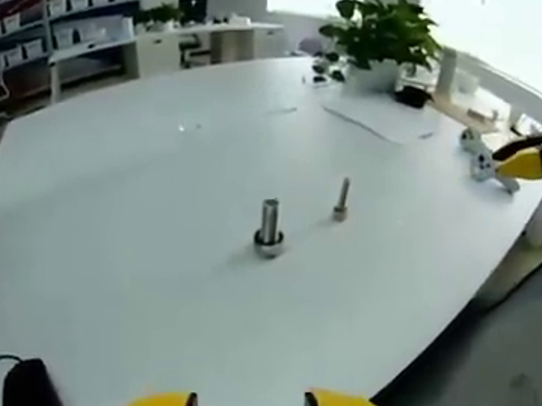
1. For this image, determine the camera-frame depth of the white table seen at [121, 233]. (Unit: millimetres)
roughly 392mm
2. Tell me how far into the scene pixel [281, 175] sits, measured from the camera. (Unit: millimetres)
roughly 522mm
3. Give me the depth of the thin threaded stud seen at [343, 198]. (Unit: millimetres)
roughly 427mm
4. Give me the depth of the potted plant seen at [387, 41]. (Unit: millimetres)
roughly 891mm
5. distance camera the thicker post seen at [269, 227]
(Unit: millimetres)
roughly 353mm
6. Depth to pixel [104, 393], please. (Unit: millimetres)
roughly 221mm
